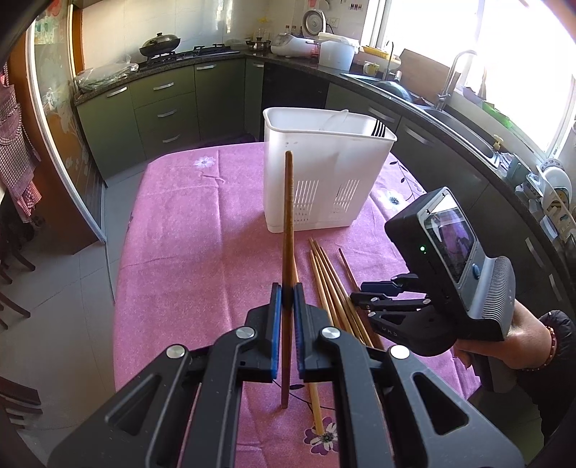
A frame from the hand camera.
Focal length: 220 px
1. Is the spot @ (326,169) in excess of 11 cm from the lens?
yes
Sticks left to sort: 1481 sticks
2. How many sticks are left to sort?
1481 sticks
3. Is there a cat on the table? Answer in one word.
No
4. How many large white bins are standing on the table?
There is one large white bin on the table.
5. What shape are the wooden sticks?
They are long, thin and straight.
